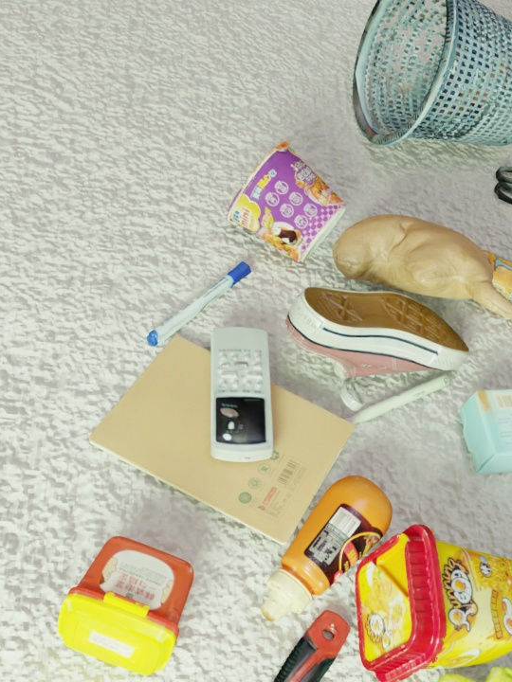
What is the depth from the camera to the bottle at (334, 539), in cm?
77.5
